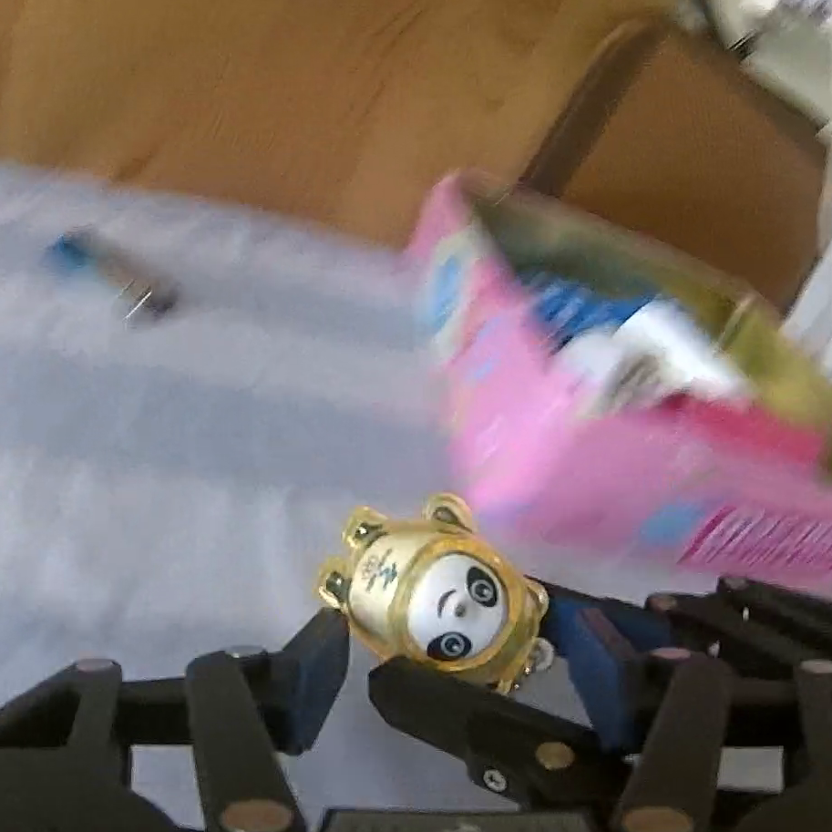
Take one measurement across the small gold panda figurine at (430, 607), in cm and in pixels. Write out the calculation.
Actual size: about 3.2 cm
Endpoints: (380, 654), (493, 550)
Size in pixels = sqrt((493 - 380)^2 + (654 - 550)^2) = 154 px
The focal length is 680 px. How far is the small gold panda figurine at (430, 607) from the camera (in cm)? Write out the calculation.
Distance from the camera = focal length * actual size / size in pixels = 680 * 3.2 / 154 = 14.1 cm
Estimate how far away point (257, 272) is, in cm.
35.9
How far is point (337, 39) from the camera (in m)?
0.375
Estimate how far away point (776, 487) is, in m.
0.269
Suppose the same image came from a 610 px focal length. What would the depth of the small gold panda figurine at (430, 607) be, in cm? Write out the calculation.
Distance from the camera = focal length * actual size / size in pixels = 610 * 3.2 / 154 = 12.7 cm
